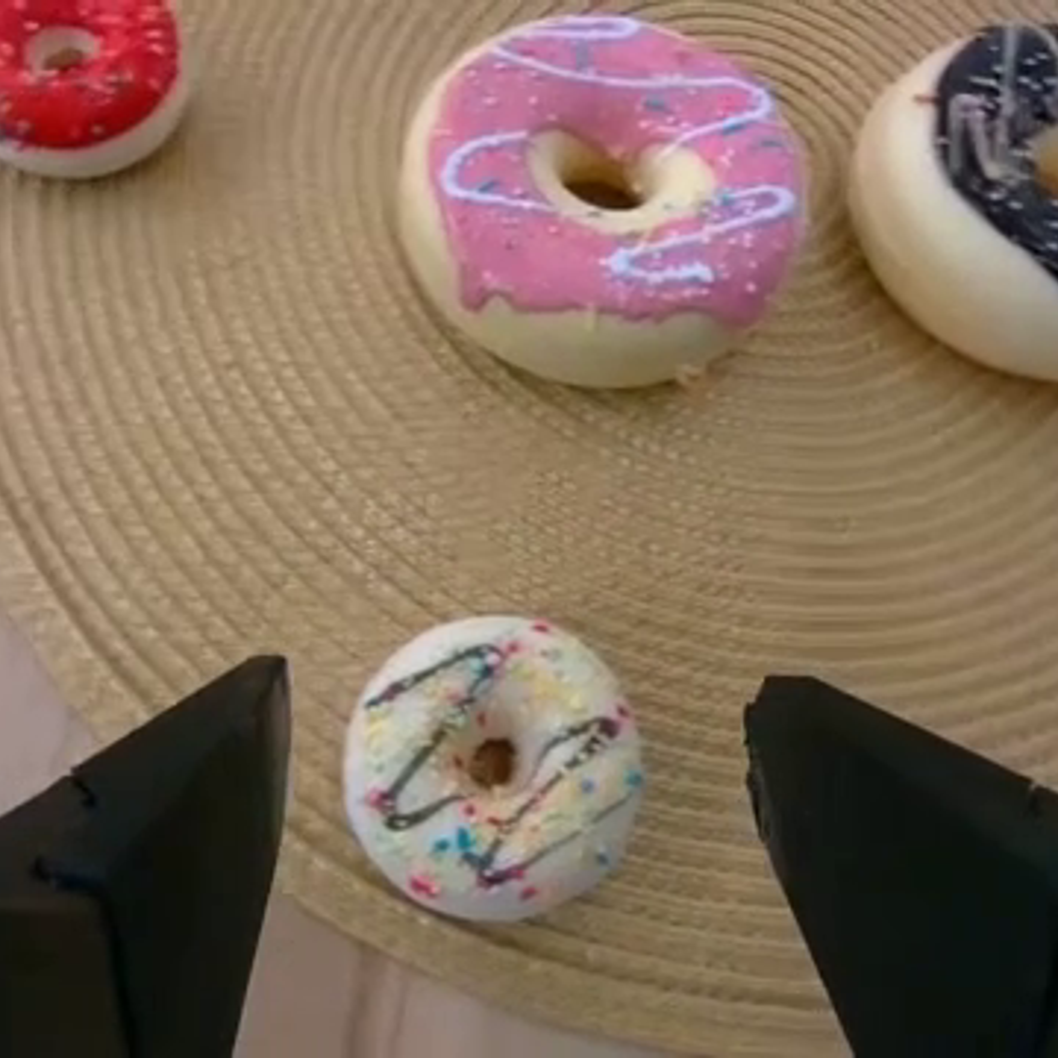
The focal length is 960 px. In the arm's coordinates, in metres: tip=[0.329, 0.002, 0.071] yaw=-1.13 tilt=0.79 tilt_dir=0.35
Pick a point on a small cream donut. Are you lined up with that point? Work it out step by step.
Small cream donut: pixel (489, 768)
Where the gripper would land if it went straight down: (481, 780)
Error right in the picture ≈ 0.002 m
Error up in the picture ≈ 0.002 m
Picture right, in the arm's axes = (cos(yaw), sin(yaw)) = (cos(-1.13), sin(-1.13)) = (0.427, -0.904)
Picture up, in the arm's axes = (-sin(yaw), cos(yaw)) = (0.904, 0.427)
Move = error right × picture right + error up × picture up = 0.002 × (0.427, -0.904) + 0.002 × (0.904, 0.427) = (0.003, -0.001) m
Target = tip + move = (0.329, 0.002) + (0.003, -0.001) = (0.332, 0.001) m
Length of the move = √(0.003² + (-0.001)²) = 0.003 m
Lined up (within 0.02 m)? 0.003 < 0.02, so yes
